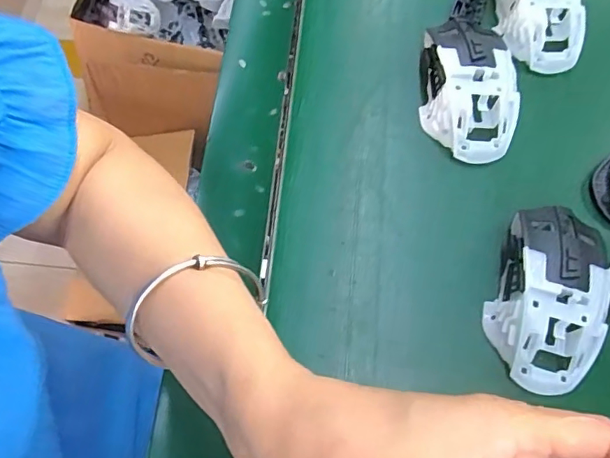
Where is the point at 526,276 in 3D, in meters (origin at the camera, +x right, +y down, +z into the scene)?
(0.130, 0.028, 0.301)

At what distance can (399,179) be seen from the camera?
36.0 cm

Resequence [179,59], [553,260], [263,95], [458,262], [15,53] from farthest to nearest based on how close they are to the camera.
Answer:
1. [179,59]
2. [263,95]
3. [458,262]
4. [553,260]
5. [15,53]

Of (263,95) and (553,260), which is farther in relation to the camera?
(263,95)

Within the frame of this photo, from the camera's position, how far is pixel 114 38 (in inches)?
32.39

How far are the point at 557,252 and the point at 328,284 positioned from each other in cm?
13.9

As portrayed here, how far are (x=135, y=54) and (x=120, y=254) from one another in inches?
26.71

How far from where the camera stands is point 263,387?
17.2cm

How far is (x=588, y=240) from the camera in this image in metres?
0.32

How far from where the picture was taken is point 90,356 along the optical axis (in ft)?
1.37

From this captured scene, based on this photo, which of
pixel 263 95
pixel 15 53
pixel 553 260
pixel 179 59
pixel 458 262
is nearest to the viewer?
pixel 15 53

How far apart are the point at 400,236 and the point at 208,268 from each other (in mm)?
157

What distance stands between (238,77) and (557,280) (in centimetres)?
26.0

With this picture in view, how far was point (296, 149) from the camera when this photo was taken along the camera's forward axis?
37.0 centimetres

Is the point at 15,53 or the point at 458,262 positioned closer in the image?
the point at 15,53

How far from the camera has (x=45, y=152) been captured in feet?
0.77

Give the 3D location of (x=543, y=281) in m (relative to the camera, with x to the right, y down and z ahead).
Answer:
(0.138, 0.030, 0.297)

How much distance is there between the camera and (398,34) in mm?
408

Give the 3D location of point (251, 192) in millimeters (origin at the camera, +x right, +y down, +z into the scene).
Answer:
(-36, -24, 348)

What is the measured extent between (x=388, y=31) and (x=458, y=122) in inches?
4.28

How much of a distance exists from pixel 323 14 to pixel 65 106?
0.26 meters

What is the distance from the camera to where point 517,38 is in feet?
1.27

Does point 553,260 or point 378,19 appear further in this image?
point 378,19
